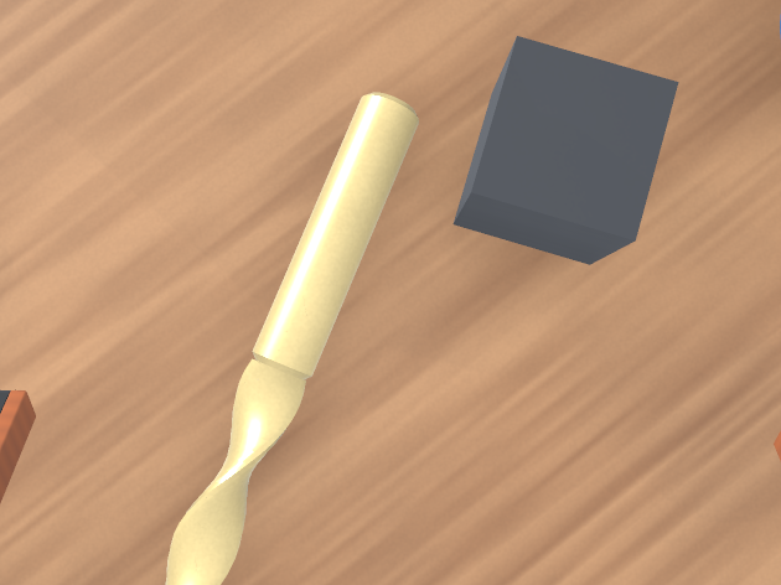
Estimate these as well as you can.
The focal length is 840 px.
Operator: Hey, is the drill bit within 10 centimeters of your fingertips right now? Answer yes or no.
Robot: yes
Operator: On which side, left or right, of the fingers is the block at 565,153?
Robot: right
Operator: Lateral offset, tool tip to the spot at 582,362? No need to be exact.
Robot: 4 centimeters right
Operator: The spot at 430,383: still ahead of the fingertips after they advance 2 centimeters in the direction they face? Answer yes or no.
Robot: yes
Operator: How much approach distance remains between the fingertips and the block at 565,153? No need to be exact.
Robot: 6 centimeters
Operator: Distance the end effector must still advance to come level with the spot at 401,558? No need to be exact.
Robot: 2 centimeters
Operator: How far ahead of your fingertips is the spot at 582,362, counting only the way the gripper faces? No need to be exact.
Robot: 5 centimeters
